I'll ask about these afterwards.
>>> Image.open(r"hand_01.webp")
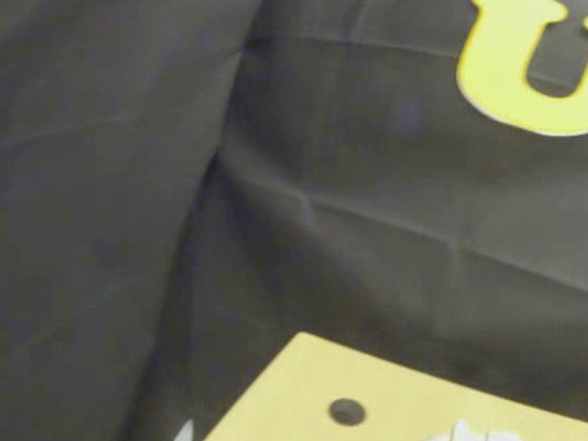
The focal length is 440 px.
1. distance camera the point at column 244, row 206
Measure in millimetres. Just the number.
1100
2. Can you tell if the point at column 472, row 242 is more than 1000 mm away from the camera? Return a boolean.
false
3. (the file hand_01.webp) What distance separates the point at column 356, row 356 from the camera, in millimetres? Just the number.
731
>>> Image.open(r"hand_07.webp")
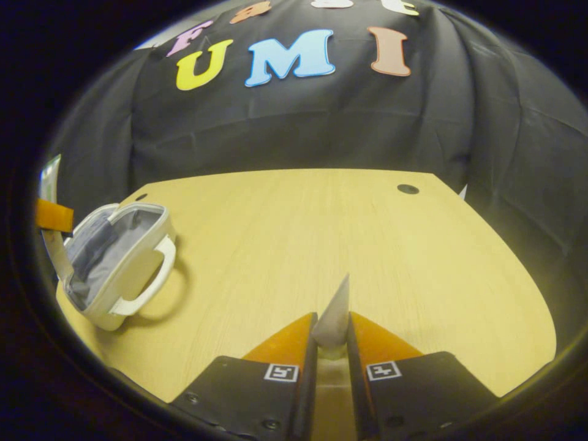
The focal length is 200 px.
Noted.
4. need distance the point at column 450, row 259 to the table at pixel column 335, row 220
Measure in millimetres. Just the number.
202
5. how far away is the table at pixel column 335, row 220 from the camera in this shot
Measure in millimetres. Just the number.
328
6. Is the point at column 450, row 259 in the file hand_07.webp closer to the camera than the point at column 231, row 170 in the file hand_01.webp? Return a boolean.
true
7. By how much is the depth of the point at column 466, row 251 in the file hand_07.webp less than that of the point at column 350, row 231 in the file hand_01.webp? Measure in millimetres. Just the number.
745
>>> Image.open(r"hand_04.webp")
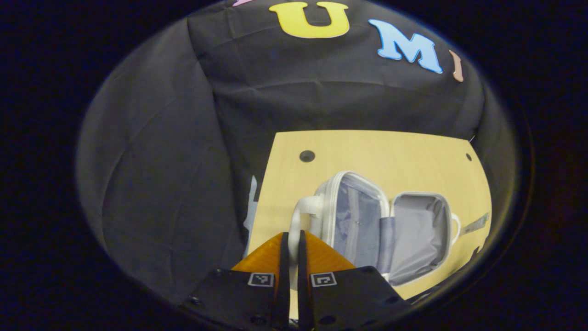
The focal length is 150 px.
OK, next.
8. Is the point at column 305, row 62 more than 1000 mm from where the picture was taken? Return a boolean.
false
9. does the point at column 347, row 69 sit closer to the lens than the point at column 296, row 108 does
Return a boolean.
true
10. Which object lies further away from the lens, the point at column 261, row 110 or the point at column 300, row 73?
point at column 261, row 110
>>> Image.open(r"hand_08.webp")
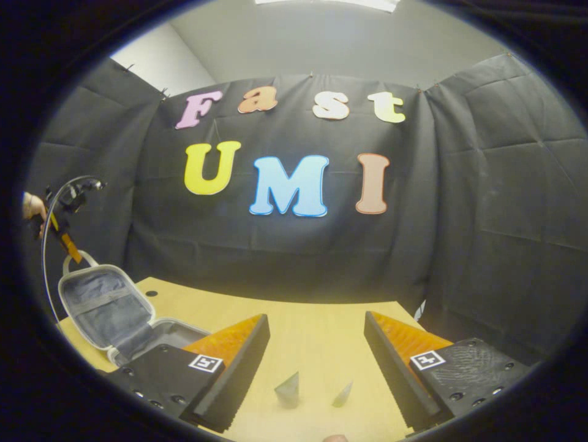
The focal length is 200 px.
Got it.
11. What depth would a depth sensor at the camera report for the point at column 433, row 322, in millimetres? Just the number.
627
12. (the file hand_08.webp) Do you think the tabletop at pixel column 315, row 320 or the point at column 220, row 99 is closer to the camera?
tabletop at pixel column 315, row 320
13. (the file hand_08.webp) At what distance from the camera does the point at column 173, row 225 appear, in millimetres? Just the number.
871
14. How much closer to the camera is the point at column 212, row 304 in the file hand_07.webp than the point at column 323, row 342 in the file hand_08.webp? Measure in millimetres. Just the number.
231
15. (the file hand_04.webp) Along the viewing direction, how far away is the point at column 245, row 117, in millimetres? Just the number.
876
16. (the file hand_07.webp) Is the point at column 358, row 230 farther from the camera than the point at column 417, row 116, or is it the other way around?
point at column 417, row 116
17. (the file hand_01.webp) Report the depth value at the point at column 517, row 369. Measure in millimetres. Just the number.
773
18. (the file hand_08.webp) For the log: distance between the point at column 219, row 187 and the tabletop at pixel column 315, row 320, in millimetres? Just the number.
757
